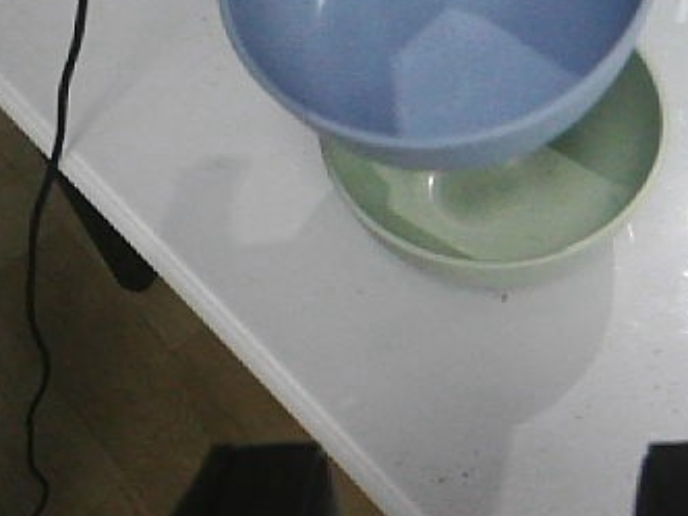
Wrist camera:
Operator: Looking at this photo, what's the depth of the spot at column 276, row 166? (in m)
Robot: 0.459 m
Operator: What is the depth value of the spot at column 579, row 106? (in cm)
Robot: 29.7 cm
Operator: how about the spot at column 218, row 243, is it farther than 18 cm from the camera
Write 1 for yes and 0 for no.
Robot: 1
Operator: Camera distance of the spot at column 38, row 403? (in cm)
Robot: 128.2 cm
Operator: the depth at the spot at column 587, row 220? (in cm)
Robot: 41.4 cm
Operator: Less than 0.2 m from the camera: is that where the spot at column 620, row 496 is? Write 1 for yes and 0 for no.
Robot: 0
